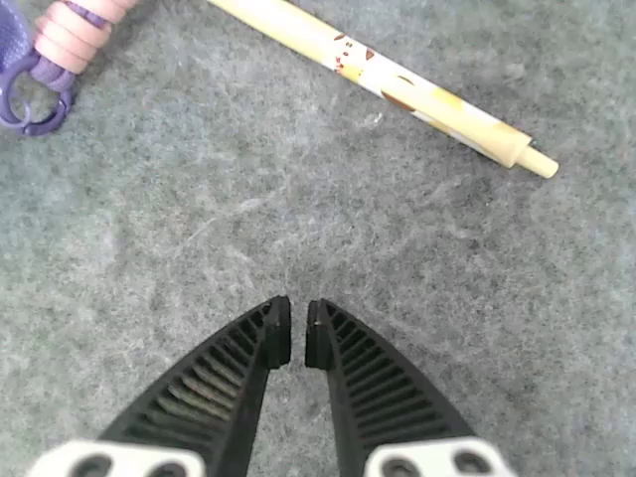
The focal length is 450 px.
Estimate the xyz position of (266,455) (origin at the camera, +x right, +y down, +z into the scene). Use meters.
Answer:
(-0.018, 0.063, 0.130)

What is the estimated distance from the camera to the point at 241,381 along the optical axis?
0.308ft

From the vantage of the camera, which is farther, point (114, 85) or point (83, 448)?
point (114, 85)

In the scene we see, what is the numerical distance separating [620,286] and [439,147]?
69 mm

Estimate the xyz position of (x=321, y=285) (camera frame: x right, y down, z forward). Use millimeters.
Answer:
(-2, 14, 136)

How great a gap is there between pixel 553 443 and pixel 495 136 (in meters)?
0.092

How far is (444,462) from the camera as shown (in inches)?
2.78

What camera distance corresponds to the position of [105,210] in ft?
0.454

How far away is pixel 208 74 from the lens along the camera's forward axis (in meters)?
0.144

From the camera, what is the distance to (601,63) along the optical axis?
5.77 inches

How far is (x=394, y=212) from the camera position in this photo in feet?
0.457

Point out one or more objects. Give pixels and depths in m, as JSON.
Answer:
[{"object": "yellow pen", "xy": [388, 84], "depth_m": 0.135}]

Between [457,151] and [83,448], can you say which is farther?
[457,151]

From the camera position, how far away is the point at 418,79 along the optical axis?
0.443ft

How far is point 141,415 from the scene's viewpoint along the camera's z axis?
0.267 ft

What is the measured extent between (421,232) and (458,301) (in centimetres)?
2.4

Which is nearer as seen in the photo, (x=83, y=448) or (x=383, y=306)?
(x=83, y=448)

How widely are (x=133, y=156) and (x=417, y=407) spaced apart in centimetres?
11.1
